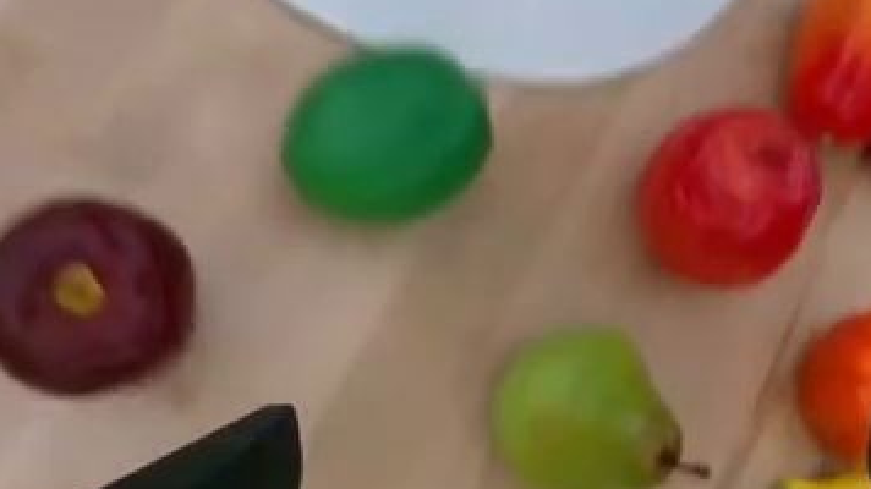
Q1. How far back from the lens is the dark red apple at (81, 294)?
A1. Around 9.3 inches.

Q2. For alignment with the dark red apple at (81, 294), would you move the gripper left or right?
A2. Left!

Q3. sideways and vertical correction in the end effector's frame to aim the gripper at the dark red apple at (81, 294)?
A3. Left by 5.5 inches; down by 0.9 inches.

